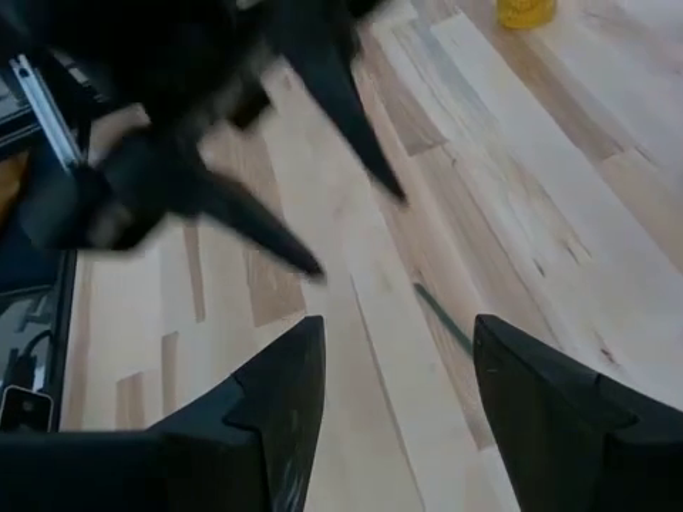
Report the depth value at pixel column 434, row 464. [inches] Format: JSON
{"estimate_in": 11.5}
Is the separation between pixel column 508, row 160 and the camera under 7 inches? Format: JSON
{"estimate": false}
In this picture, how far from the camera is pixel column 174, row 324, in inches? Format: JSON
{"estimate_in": 16.4}
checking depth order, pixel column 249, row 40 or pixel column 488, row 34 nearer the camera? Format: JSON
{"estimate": "pixel column 249, row 40"}
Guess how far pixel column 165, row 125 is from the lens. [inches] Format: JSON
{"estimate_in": 7.1}
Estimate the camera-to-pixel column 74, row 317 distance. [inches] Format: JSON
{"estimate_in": 18.0}
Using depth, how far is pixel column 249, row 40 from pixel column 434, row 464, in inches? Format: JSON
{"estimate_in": 10.3}
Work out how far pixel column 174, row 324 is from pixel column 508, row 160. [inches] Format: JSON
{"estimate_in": 13.1}
